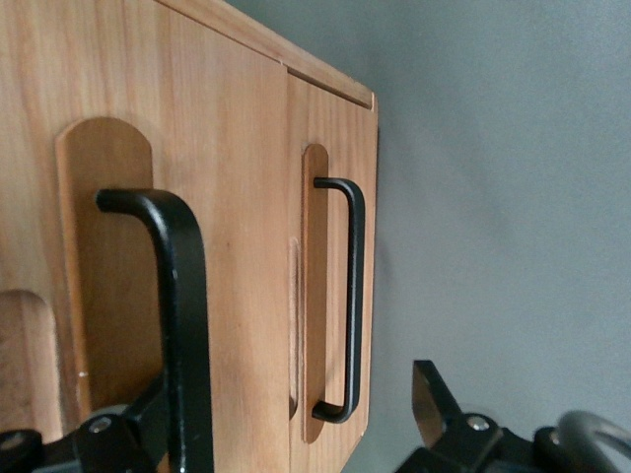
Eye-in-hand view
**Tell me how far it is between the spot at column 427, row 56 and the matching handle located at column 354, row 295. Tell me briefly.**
Looks like 22.2cm.

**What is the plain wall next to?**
The wall is next to the wooden cabinet.

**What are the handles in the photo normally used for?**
Pulling the doors open

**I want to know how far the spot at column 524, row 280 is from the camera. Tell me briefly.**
The depth is 31.4cm.

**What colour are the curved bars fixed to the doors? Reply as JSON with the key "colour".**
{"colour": "black"}

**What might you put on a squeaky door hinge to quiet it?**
A little oil

